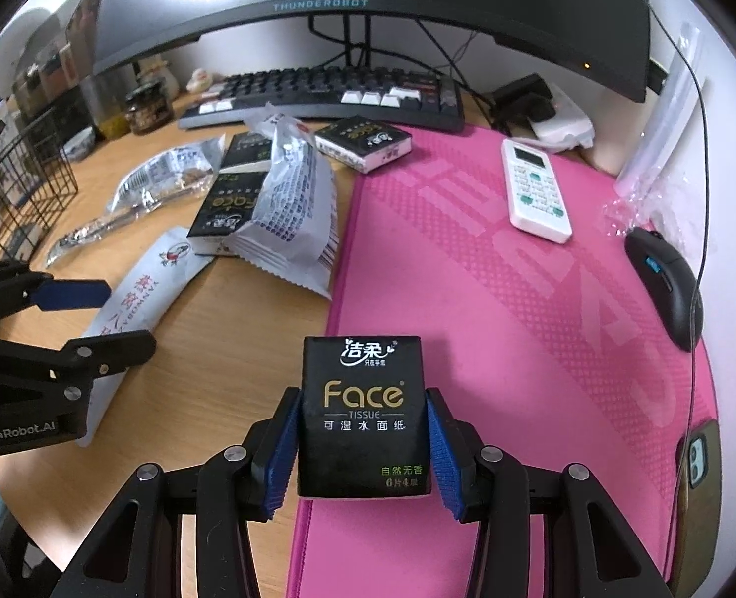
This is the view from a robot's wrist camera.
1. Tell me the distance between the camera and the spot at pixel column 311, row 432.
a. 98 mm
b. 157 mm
a.
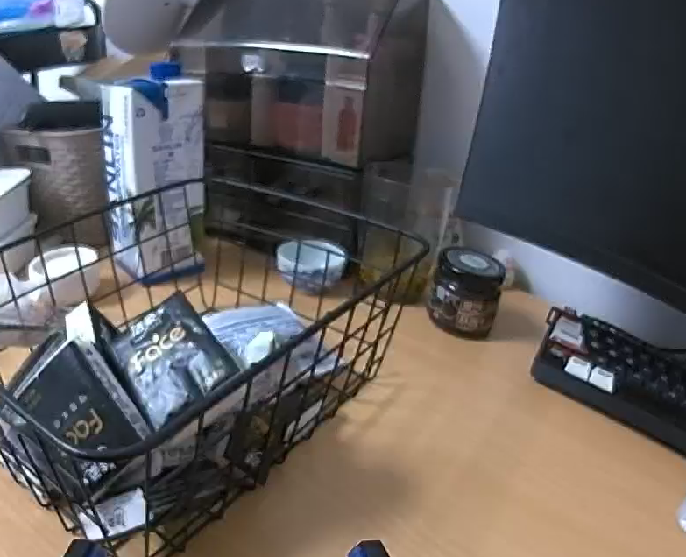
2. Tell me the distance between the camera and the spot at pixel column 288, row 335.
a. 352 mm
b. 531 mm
a.
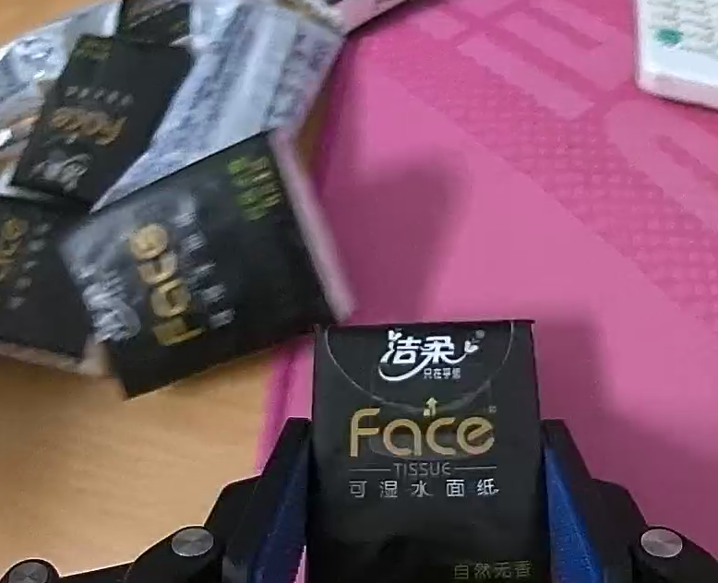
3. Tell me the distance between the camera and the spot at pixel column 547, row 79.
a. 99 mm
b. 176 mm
b.
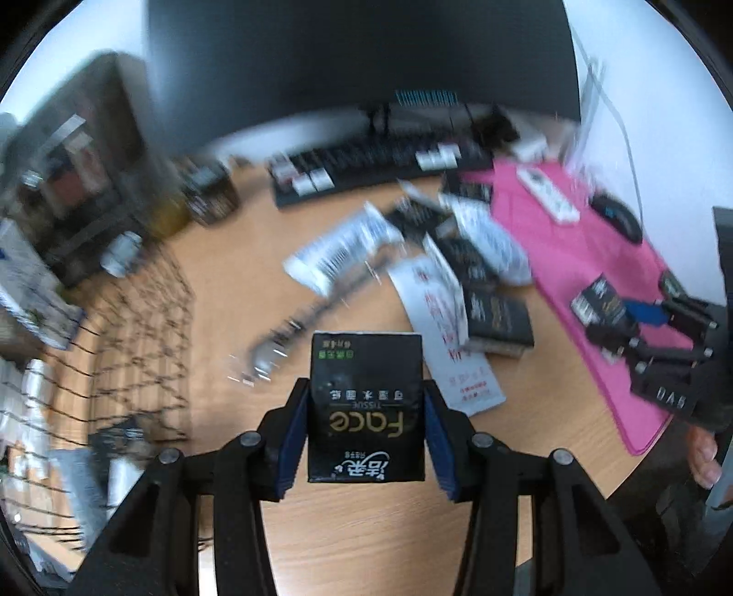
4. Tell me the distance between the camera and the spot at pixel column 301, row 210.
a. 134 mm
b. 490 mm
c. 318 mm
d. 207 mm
c.
